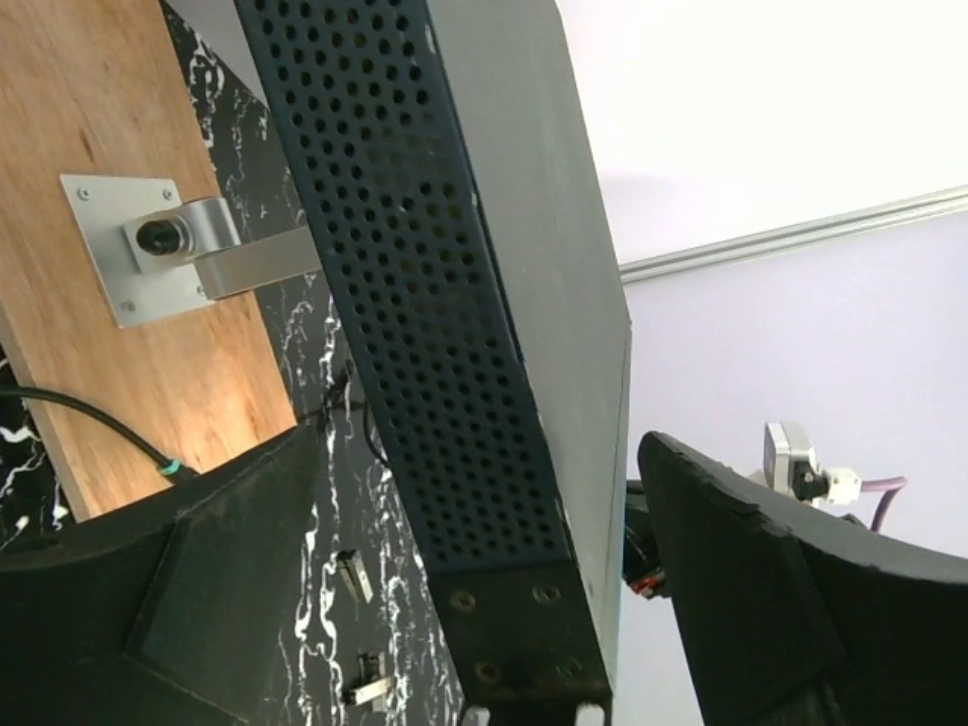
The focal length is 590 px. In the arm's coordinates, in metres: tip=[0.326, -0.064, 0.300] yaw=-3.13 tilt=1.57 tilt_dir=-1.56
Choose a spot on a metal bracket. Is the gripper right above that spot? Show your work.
Metal bracket: at (167, 256)
Going straight down, the gripper lands at: (478, 444)
Gap right in the picture ≈ 0.047 m (measured parallel to the ground, though from here the point appears left of the landing spot)
Gap up in the picture ≈ 0.229 m
Picture right, in the arm's axes = (cos(yaw), sin(yaw)) = (cos(-3.13), sin(-3.13)) = (-1.000, -0.012)
Picture up, in the arm's axes = (-sin(yaw), cos(yaw)) = (0.012, -1.000)
Move = gap right × picture right + gap up × picture up = 0.047 × (-1.000, -0.012) + 0.229 × (0.012, -1.000) = (-0.044, -0.230) m
Goal = tip + move = (0.326, -0.064) + (-0.044, -0.230) = (0.282, -0.294) m
Length of the move = √((-0.044)² + (-0.230)²) = 0.234 m
Lined up (within 0.02 m)? 0.234 ≥ 0.02, so no
